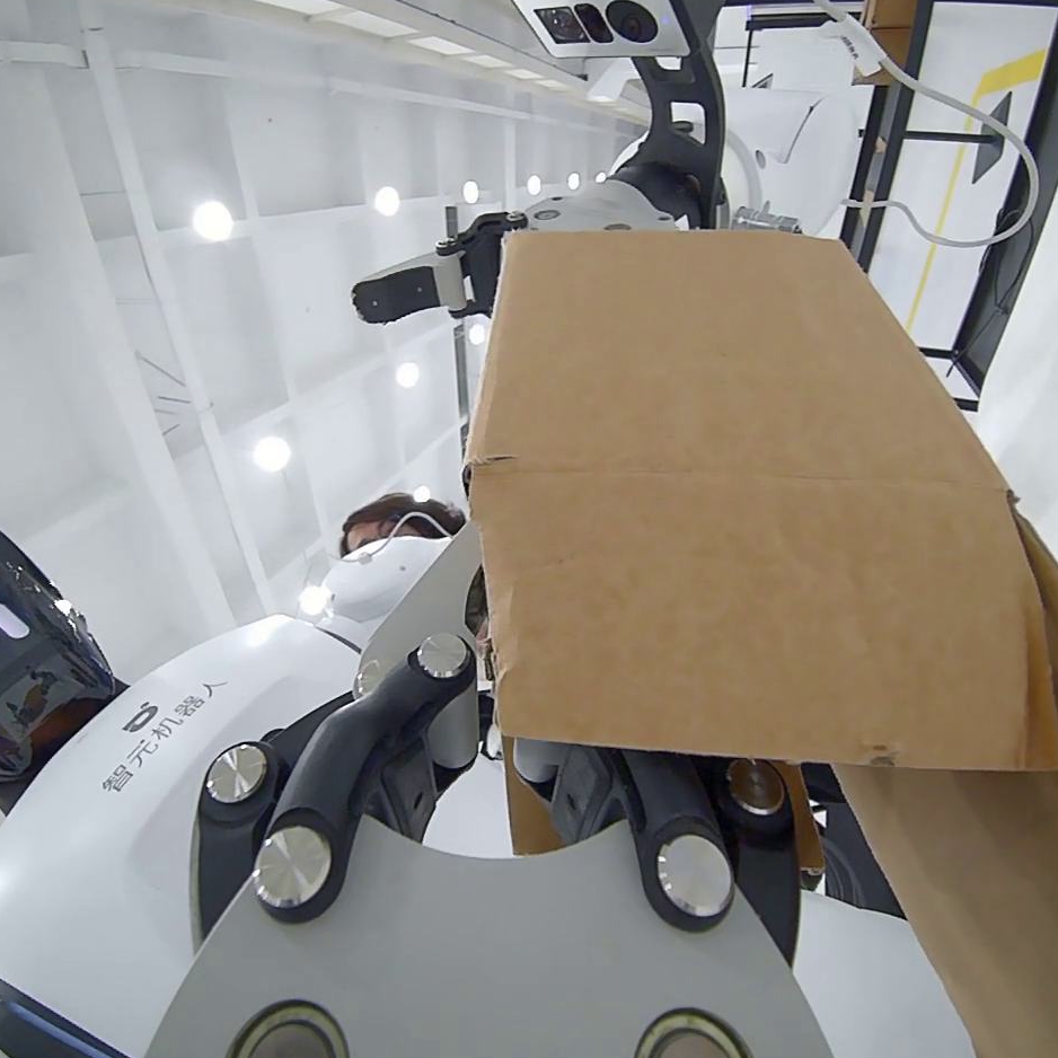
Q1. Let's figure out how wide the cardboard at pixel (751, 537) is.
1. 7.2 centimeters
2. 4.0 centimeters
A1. 1

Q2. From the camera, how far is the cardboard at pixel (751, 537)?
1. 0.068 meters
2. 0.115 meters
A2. 1

